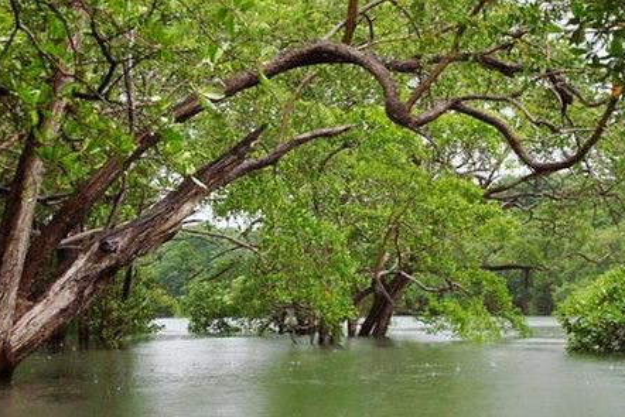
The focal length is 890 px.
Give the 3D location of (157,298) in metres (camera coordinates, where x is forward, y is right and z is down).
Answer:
(27.74, -4.85, 2.83)

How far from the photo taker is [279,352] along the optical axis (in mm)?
17226

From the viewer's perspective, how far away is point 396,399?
8916 mm

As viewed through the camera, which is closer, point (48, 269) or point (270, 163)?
point (270, 163)

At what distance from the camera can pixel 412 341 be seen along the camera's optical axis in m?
21.7

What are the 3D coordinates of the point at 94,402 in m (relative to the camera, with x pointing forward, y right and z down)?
(8.70, -2.14, 1.90)

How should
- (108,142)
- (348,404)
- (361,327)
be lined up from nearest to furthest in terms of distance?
(108,142)
(348,404)
(361,327)

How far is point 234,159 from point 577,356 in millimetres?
7985

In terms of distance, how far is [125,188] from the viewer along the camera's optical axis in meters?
12.6

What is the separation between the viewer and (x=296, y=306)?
66.9 ft

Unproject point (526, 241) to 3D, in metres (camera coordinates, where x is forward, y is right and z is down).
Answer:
(26.26, 6.26, 0.94)

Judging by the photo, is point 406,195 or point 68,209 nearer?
point 68,209

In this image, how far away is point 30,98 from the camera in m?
3.74

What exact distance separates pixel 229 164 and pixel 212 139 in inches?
141

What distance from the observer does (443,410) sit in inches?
318

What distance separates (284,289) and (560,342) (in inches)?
298

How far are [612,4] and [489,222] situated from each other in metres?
13.8

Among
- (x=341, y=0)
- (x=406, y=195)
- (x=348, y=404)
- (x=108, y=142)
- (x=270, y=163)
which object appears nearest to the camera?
(x=108, y=142)

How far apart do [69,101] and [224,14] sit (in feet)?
2.72

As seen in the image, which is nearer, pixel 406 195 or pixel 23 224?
pixel 23 224

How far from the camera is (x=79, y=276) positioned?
9662 mm

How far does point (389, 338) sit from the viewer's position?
75.0 ft

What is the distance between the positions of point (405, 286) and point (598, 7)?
1843 centimetres
